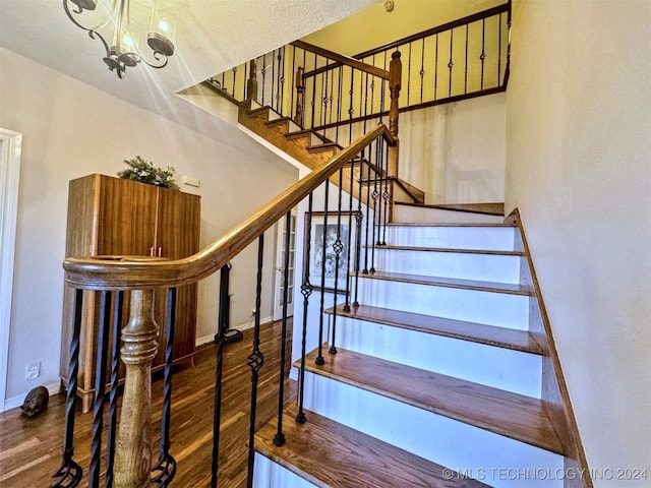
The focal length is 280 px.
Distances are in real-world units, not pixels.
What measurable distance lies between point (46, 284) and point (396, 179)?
297 cm

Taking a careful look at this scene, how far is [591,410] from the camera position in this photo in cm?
68

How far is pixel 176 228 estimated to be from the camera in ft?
8.52

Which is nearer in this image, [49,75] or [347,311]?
[347,311]

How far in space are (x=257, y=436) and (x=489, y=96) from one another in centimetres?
362

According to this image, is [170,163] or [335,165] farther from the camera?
[170,163]

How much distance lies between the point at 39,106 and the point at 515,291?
11.3ft

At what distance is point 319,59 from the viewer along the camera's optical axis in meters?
4.46

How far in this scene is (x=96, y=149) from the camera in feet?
8.06

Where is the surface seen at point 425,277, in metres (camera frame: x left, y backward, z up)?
(-0.63, -1.75, -0.21)

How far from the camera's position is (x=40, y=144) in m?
2.14

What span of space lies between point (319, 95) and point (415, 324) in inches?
160

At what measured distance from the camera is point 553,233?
1036 mm

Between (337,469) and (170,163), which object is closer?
(337,469)

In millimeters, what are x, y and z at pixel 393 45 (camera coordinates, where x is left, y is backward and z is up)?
(-637, -2641, 1873)

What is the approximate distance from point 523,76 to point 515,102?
1.20 feet

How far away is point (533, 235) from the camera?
1.35 metres

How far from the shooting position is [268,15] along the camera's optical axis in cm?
156

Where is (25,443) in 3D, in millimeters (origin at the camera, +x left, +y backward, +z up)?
(1825, -1708, -1218)

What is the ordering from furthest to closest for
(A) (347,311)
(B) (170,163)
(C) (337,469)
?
(B) (170,163) → (A) (347,311) → (C) (337,469)

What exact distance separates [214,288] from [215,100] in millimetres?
2159

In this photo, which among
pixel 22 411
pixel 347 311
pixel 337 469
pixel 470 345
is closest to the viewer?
pixel 337 469

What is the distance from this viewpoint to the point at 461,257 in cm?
172
